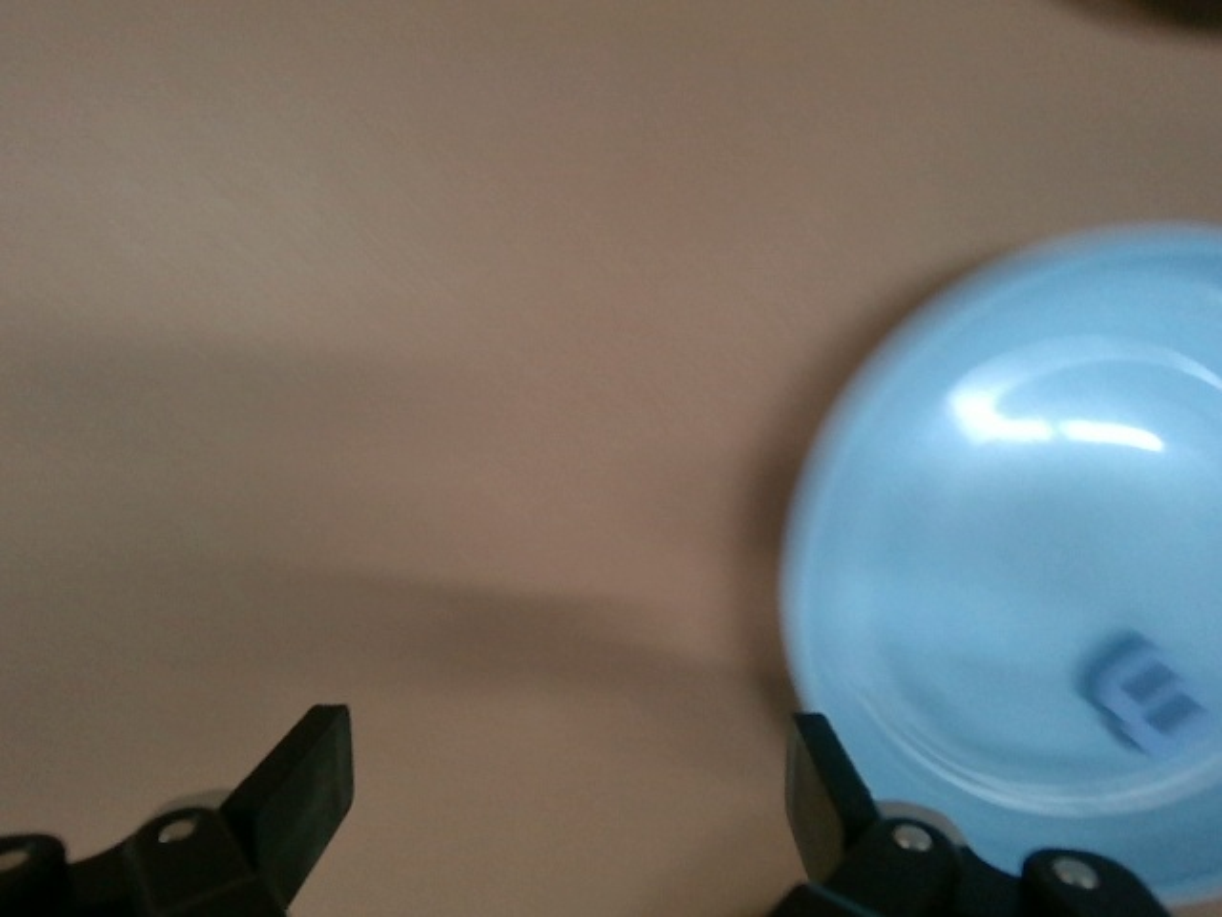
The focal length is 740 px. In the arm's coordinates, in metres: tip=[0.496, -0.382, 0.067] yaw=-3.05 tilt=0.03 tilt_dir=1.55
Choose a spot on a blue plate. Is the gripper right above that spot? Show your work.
Blue plate: at (1003, 577)
Going straight down, the gripper lands at: (585, 637)
Offset right in the picture ≈ 0.127 m
Offset up in the picture ≈ 0.019 m
Picture right, in the arm's axes = (cos(yaw), sin(yaw)) = (cos(-3.05), sin(-3.05)) = (-0.996, -0.091)
Picture up, in the arm's axes = (-sin(yaw), cos(yaw)) = (0.091, -0.996)
Move = offset right · picture right + offset up · picture up = 0.127 · (-0.996, -0.091) + 0.019 · (0.091, -0.996) = (-0.125, -0.030) m
New position = tip + move = (0.496, -0.382) + (-0.125, -0.030) = (0.371, -0.412) m
Length of the move = √((-0.125)² + (-0.030)²) = 0.129 m
Lined up (within 0.02 m)? 0.129 ≥ 0.02, so no
